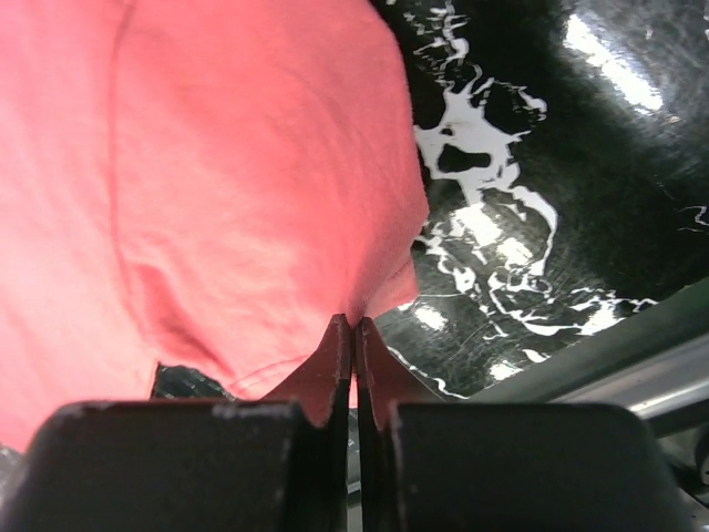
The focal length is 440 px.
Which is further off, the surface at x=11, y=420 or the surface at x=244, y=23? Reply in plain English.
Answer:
The surface at x=11, y=420, it's more distant.
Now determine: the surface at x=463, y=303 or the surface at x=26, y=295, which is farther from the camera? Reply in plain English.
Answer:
The surface at x=26, y=295 is further.
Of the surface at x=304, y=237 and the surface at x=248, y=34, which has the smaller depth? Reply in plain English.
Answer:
That's the surface at x=248, y=34.
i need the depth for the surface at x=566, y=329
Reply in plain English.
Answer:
The depth is 17.4 cm.
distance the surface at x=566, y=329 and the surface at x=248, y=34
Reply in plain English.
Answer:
Roughly 15.8 cm.
